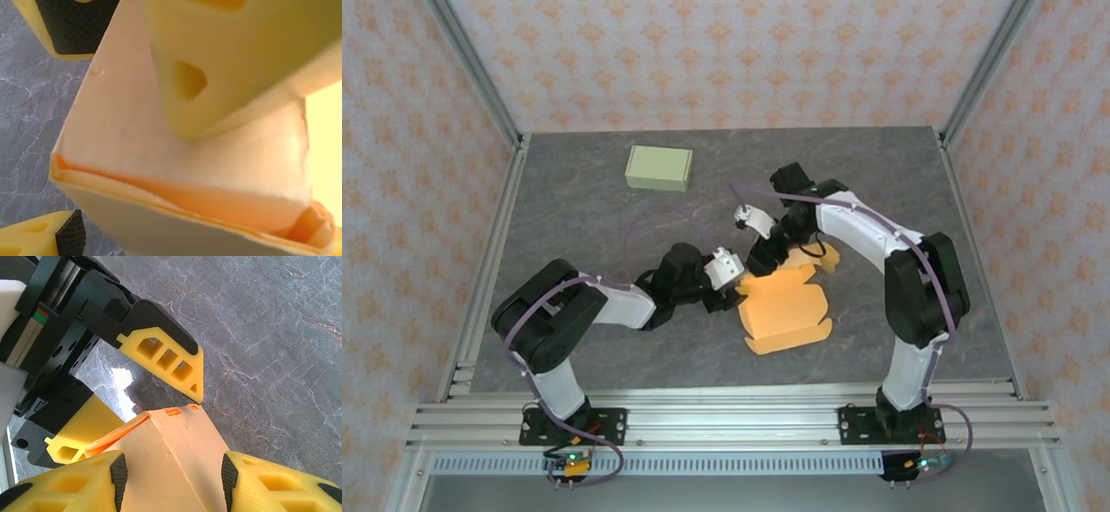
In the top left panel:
(1) What's the straight-line gap from fingertip to the orange paper box seen at (188, 235)?
[A] 0.4 inches [B] 1.6 inches [C] 0.2 inches [D] 0.8 inches
Solution: B
